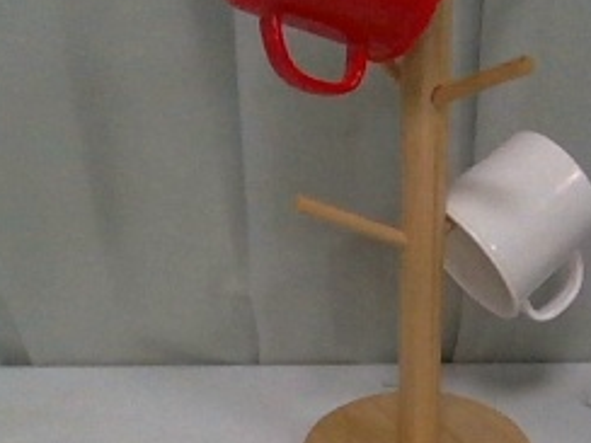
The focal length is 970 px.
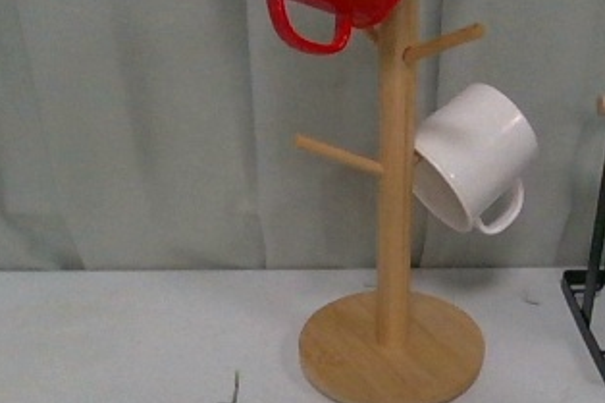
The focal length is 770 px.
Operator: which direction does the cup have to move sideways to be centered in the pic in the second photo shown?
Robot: Left
